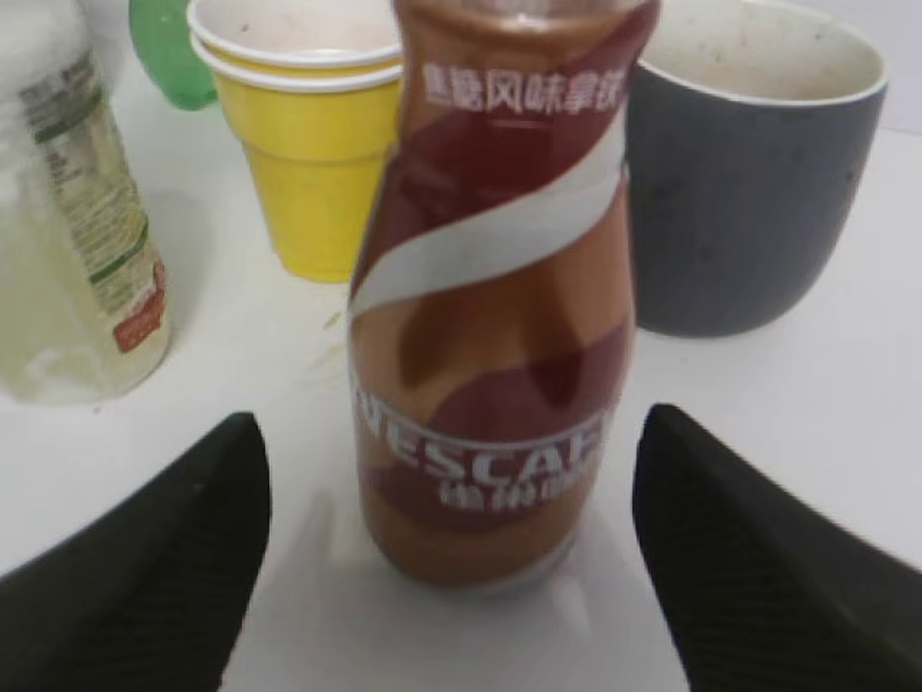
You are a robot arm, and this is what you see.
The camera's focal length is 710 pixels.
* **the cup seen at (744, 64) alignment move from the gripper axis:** right by 9.7 centimetres, up by 5.3 centimetres
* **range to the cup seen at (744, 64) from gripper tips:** 18.3 centimetres
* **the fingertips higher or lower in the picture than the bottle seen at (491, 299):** lower
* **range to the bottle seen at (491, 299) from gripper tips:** 3.3 centimetres
